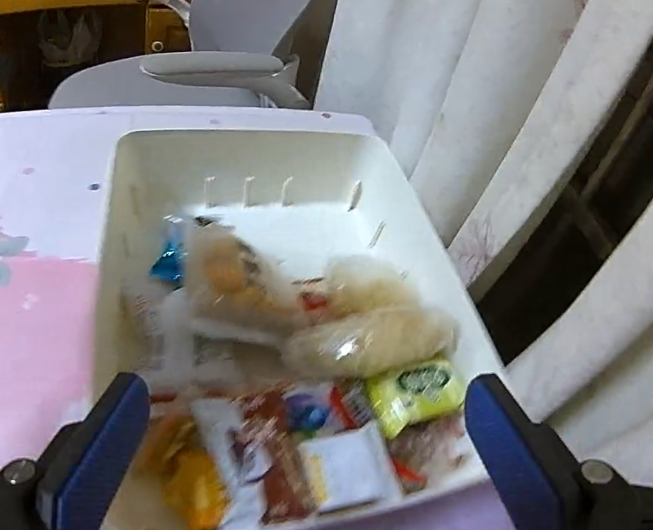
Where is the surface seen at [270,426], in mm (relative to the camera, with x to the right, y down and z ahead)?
(-31, 91, 242)

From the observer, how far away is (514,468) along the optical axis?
0.281 ft

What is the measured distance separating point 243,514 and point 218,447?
0.040 metres

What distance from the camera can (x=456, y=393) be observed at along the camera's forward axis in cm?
29.4

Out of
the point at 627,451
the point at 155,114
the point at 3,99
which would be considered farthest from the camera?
the point at 3,99

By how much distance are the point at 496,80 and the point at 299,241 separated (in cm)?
23.9

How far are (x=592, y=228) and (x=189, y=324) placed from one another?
46.7cm

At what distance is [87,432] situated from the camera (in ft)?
0.268

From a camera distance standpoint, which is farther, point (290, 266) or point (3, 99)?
point (3, 99)

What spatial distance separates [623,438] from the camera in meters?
0.246

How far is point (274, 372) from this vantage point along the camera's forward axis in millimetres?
288

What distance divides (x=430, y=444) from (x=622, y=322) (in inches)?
6.00

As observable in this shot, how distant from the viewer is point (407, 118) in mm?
524

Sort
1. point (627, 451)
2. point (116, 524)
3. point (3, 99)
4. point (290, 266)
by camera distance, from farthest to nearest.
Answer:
point (3, 99) → point (290, 266) → point (627, 451) → point (116, 524)

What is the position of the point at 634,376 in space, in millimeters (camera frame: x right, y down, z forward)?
(260, 95, 307)

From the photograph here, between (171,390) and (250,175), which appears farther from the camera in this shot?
(250,175)

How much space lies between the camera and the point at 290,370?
0.284m

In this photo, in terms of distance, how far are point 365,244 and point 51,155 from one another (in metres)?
0.366

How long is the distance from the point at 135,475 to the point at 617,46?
0.417 meters

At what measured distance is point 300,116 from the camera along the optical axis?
0.584m

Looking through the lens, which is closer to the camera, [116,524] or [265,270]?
[116,524]

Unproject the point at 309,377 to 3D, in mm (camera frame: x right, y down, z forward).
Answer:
(-10, 72, 282)

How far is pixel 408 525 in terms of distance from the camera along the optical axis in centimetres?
27.7
